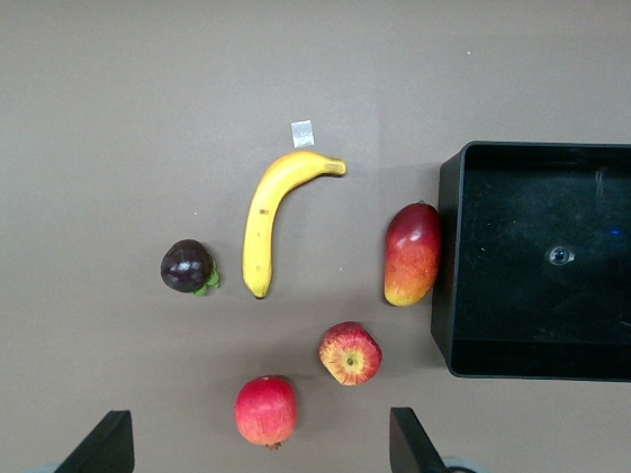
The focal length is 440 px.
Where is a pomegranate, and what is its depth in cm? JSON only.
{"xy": [264, 409], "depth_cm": 49.7}
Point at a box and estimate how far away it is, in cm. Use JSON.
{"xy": [447, 261], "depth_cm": 46.5}
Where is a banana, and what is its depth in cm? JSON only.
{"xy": [264, 210], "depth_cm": 49.5}
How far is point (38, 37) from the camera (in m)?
0.520
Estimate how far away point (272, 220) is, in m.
0.504
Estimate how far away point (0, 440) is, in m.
0.586
